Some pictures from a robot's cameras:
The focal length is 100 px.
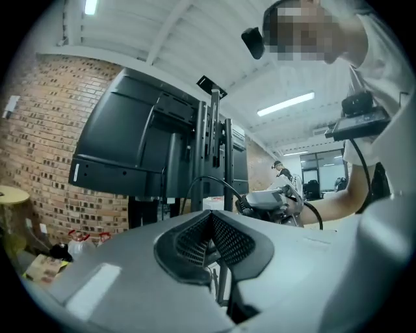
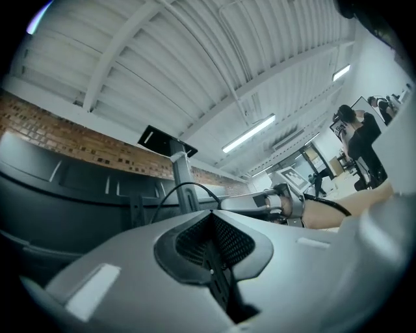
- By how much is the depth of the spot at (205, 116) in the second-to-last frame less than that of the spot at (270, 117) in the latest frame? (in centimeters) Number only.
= 97.2
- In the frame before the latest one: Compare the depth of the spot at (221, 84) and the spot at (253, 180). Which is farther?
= spot at (253, 180)
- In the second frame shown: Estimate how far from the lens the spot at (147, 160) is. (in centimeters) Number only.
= 110.1
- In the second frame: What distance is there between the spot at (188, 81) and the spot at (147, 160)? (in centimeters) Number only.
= 119.7
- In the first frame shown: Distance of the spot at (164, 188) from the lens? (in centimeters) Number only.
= 39.6
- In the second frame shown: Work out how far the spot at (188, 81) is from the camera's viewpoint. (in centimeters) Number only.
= 110.4
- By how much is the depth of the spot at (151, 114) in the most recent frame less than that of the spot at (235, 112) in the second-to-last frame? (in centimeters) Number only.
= 104.1
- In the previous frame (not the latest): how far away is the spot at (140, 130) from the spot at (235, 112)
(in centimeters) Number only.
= 249.6
